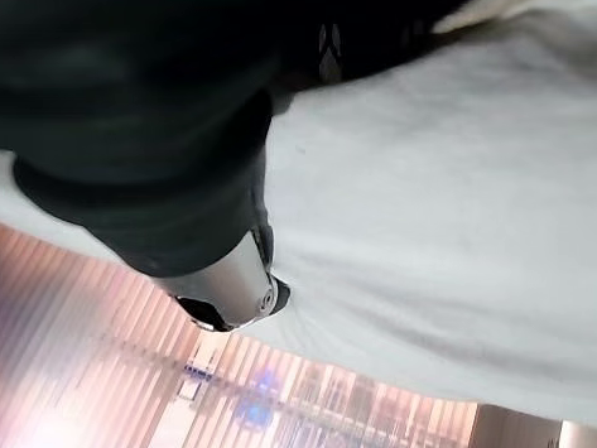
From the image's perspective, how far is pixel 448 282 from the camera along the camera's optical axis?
101mm

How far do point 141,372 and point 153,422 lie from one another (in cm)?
17.1

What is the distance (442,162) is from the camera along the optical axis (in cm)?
8.5

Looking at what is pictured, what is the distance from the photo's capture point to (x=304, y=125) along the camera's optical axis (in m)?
0.096

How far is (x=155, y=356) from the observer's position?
4.621ft

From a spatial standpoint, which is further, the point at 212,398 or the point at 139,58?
the point at 212,398

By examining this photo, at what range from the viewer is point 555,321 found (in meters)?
0.096

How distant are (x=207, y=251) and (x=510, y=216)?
0.075 meters

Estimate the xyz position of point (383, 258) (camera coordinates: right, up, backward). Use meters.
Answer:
(0.023, -0.009, -0.107)

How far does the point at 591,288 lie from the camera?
86mm

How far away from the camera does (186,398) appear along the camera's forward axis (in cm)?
133.0

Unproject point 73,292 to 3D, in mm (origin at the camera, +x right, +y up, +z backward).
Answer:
(-821, -251, -1459)

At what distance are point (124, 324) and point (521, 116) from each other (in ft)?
5.170

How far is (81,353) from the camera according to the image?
1.357 metres

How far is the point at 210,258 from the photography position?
0.374 feet

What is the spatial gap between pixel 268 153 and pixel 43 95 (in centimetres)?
4.9

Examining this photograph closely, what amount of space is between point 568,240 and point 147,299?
62.66 inches

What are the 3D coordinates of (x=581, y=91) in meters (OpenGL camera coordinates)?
(0.049, 0.023, -0.070)

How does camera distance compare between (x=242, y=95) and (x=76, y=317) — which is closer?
(x=242, y=95)

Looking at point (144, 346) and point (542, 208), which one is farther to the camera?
point (144, 346)
